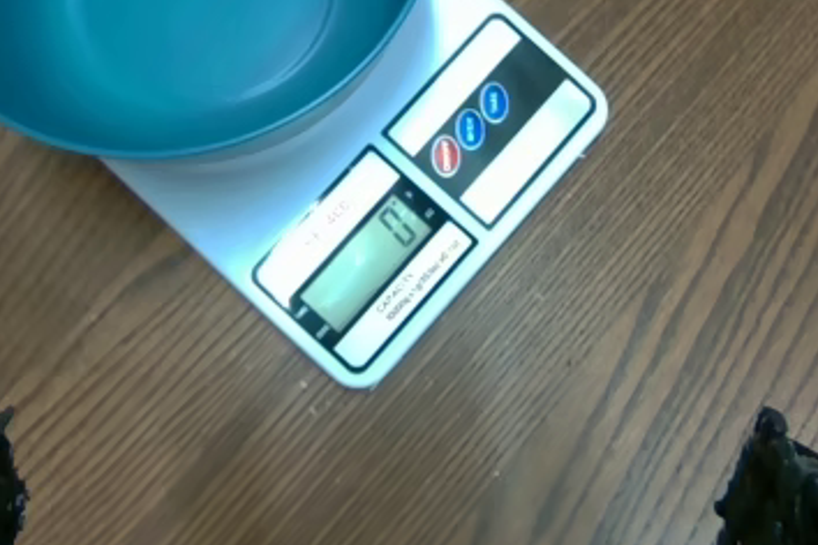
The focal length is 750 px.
> tcp to the display @ (391, 234) along the approach axis, how far
Report lengths in mm. Roughly is fine.
~179 mm
> What's the sideways correction so the jaws line up with the display @ (391, 234) (mm)? Roughly is fine.
Right by 2 mm
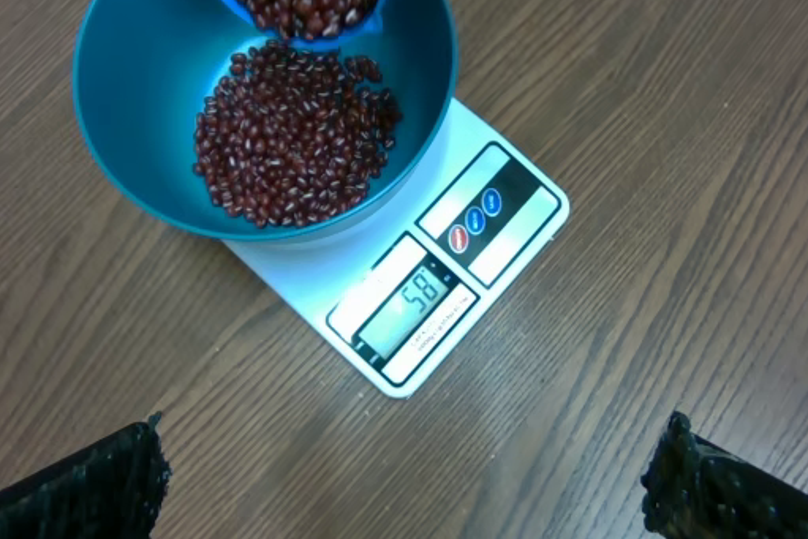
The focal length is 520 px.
> tcp to the display @ (419, 294) along the approach axis, how far
Report lengths in mm. Roughly is fine.
~178 mm
> What's the sideways correction so the jaws line up with the scale @ (391, 283) (mm)? Roughly is fine.
Left by 13 mm
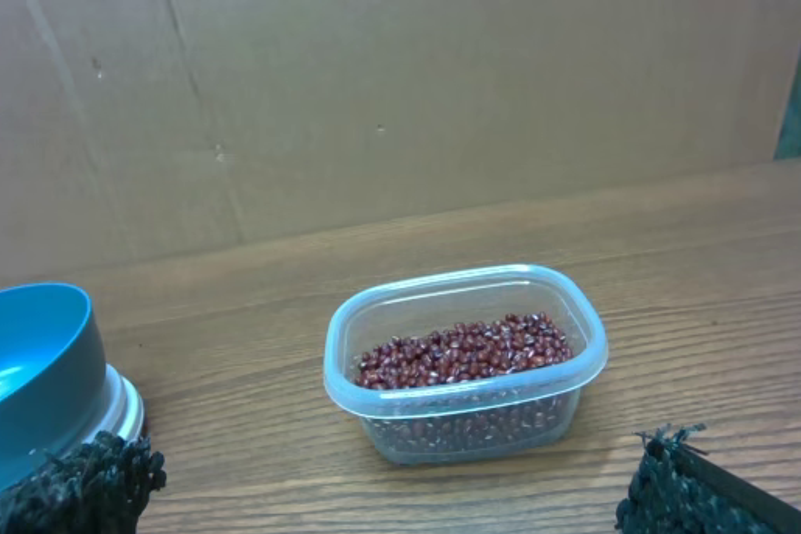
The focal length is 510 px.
> tcp to the deep blue bowl @ (3, 358) along the approach axis, how far
Report lengths in mm. Roughly is fine.
~239 mm
> What's the sideways correction so the jaws line up with the deep blue bowl @ (3, 358) (mm)? Roughly is fine.
Left by 293 mm
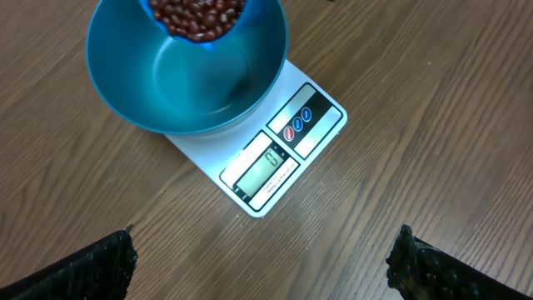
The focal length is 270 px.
> tcp to the display @ (269, 162) along the approach axis, how far
Report lengths in mm. Roughly is fine.
~179 mm
> What's the sideways correction so the jaws line up with the display @ (269, 162) (mm)? Roughly is fine.
Right by 2 mm
